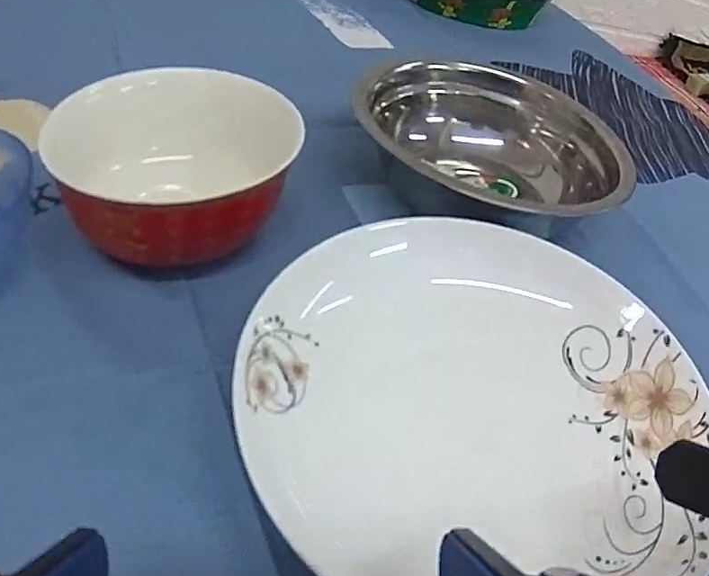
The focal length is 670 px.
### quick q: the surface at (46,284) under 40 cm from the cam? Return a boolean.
True

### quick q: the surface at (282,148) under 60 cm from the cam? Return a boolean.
True

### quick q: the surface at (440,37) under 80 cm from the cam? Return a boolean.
True

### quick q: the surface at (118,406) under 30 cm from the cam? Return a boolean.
True

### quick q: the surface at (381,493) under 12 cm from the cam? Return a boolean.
False

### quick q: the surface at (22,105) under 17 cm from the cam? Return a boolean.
False

